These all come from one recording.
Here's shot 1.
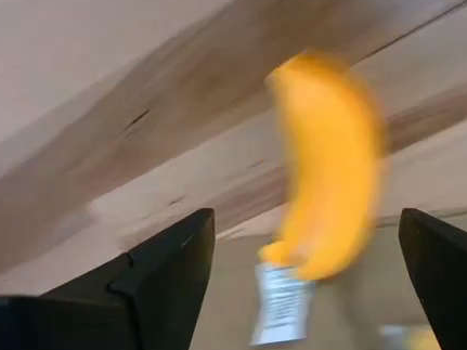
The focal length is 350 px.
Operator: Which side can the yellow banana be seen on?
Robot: Right
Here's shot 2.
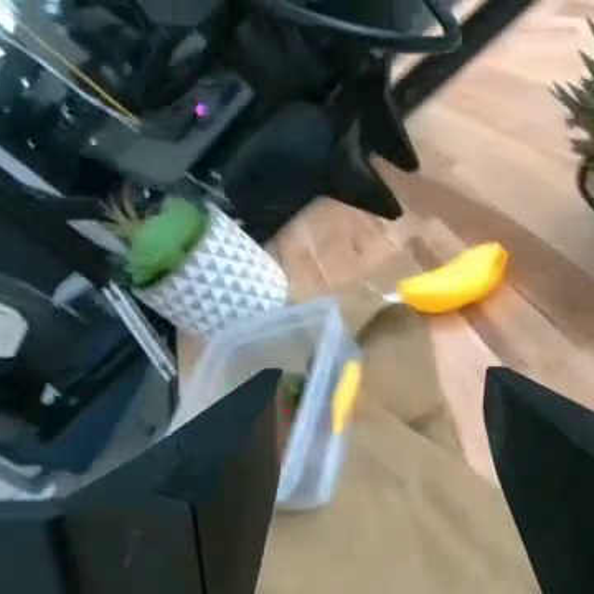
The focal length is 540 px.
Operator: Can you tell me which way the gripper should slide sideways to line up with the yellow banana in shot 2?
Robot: Right
